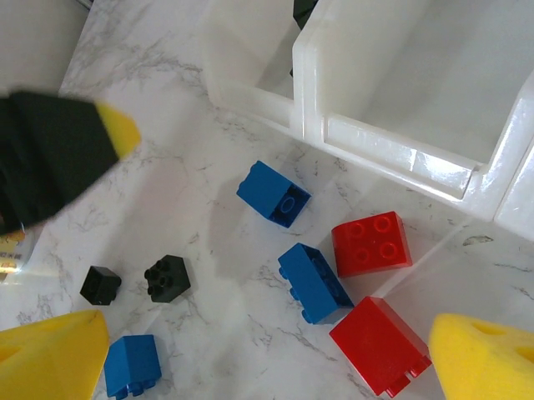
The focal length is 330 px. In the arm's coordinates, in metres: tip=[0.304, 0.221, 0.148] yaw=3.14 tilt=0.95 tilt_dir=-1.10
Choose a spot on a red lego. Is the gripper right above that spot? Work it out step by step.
Red lego: pixel (382, 347)
Going straight down, the gripper lands at: (374, 331)
Offset right in the picture ≈ 0.003 m
Offset up in the picture ≈ -0.008 m
Picture right, in the arm's axes = (cos(yaw), sin(yaw)) = (cos(3.14), sin(3.14)) = (-1.000, 0.002)
Picture up, in the arm's axes = (-sin(yaw), cos(yaw)) = (-0.002, -1.000)
Move = offset right × picture right + offset up × picture up = 0.003 × (-1.000, 0.002) + (-0.008) × (-0.002, -1.000) = (-0.003, 0.008) m
New position = tip + move = (0.304, 0.221) + (-0.003, 0.008) = (0.301, 0.229) m
Length of the move = √((-0.003)² + 0.008²) = 0.009 m
Lined up (within 0.02 m)? 0.009 < 0.02, so yes
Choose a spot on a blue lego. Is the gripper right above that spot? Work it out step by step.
Blue lego: pixel (265, 191)
Going straight down, the gripper lands at: (374, 331)
Offset right in the picture ≈ -0.066 m
Offset up in the picture ≈ 0.096 m
Picture right, in the arm's axes = (cos(yaw), sin(yaw)) = (cos(3.14), sin(3.14)) = (-1.000, 0.002)
Picture up, in the arm's axes = (-sin(yaw), cos(yaw)) = (-0.002, -1.000)
Move = offset right × picture right + offset up × picture up = -0.066 × (-1.000, 0.002) + 0.096 × (-0.002, -1.000) = (0.066, -0.096) m
New position = tip + move = (0.304, 0.221) + (0.066, -0.096) = (0.370, 0.125) m
Length of the move = √(0.066² + (-0.096)²) = 0.116 m
Lined up (within 0.02 m)? 0.116 ≥ 0.02, so no
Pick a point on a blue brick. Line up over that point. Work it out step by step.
Blue brick: pixel (132, 371)
Going straight down, the gripper lands at: (374, 331)
Offset right in the picture ≈ -0.201 m
Offset up in the picture ≈ -0.029 m
Picture right, in the arm's axes = (cos(yaw), sin(yaw)) = (cos(3.14), sin(3.14)) = (-1.000, 0.002)
Picture up, in the arm's axes = (-sin(yaw), cos(yaw)) = (-0.002, -1.000)
Move = offset right × picture right + offset up × picture up = -0.201 × (-1.000, 0.002) + (-0.029) × (-0.002, -1.000) = (0.201, 0.029) m
New position = tip + move = (0.304, 0.221) + (0.201, 0.029) = (0.505, 0.250) m
Length of the move = √(0.201² + 0.029²) = 0.203 m
Lined up before moving (within 0.02 m)? 0.203 ≥ 0.02, so no
